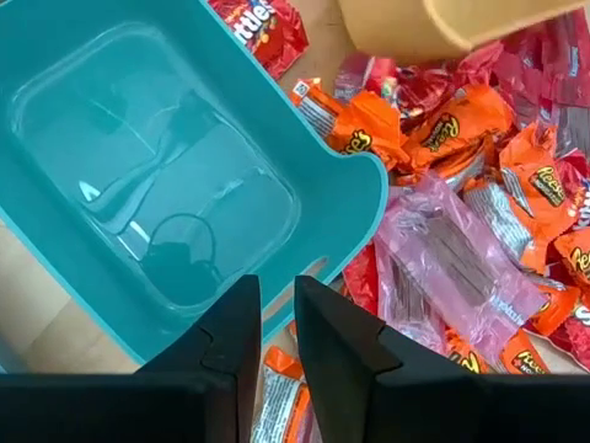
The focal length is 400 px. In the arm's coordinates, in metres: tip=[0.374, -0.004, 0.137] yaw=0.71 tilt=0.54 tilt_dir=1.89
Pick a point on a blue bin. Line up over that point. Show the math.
Blue bin: at (113, 121)
Where the gripper would land: (213, 290)
Error right in the picture ≈ -0.062 m
Error up in the picture ≈ 0.104 m
Picture right, in the arm's axes = (cos(yaw), sin(yaw)) = (cos(0.71), sin(0.71)) = (0.758, 0.652)
Picture up, in the arm's axes = (-sin(yaw), cos(yaw)) = (-0.652, 0.758)
Move = error right * picture right + error up * picture up = -0.062 * (0.758, 0.652) + 0.104 * (-0.652, 0.758) = (-0.115, 0.038) m
Target = tip + move = (0.374, -0.004) + (-0.115, 0.038) = (0.259, 0.034) m
Distance to move = sqrt((-0.115)^2 + 0.038^2) = 0.121 m
Lined up before the move (within 0.02 m)? 0.121 >= 0.02, so no
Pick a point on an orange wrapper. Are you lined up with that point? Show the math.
Orange wrapper: at (473, 117)
Where the gripper would land: (213, 290)
Error right in the picture ≈ 0.163 m
Error up in the picture ≈ 0.109 m
Picture right, in the arm's axes = (cos(yaw), sin(yaw)) = (cos(0.71), sin(0.71)) = (0.758, 0.652)
Picture up, in the arm's axes = (-sin(yaw), cos(yaw)) = (-0.652, 0.758)
Move = error right * picture right + error up * picture up = 0.163 * (0.758, 0.652) + 0.109 * (-0.652, 0.758) = (0.052, 0.189) m
Target = tip + move = (0.374, -0.004) + (0.052, 0.189) = (0.426, 0.185) m
Distance to move = sqrt(0.052^2 + 0.189^2) = 0.196 m
Lined up (within 0.02 m)? 0.196 >= 0.02, so no
